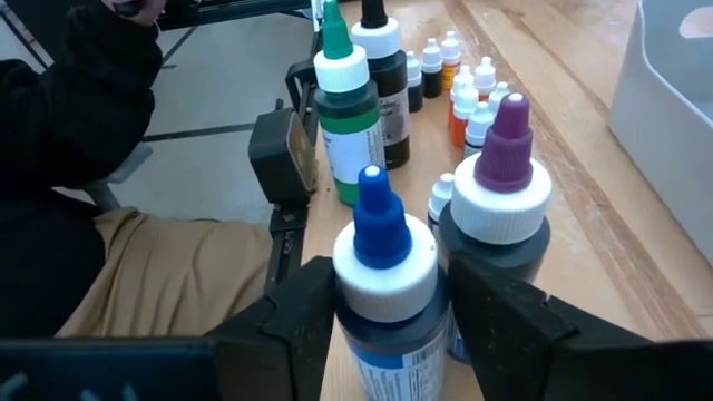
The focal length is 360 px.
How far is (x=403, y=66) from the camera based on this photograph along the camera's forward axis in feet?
0.713

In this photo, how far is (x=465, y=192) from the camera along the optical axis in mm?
103

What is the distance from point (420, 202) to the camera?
235mm

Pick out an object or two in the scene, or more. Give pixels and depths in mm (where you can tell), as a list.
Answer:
- dark sleeve (78,124)
- white cap (388,287): 88 mm

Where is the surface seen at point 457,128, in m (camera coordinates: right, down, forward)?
(0.071, -0.054, 0.261)

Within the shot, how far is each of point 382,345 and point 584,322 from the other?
0.049 m

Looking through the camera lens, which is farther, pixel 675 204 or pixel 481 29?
pixel 481 29

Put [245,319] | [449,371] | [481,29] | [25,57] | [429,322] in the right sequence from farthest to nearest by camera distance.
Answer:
[25,57] → [481,29] → [449,371] → [429,322] → [245,319]

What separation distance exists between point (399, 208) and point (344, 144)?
122 millimetres

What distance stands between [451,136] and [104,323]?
0.468 meters

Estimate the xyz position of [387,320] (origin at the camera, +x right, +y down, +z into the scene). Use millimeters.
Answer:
(7, 30, 94)

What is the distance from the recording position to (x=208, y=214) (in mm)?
1429

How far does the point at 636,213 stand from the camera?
0.672 feet

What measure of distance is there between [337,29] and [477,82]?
5.37 inches

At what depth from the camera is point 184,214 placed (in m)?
1.450

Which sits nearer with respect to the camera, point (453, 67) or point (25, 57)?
point (453, 67)

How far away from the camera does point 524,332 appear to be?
0.222 ft

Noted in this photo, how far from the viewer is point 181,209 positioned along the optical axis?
4.821 feet
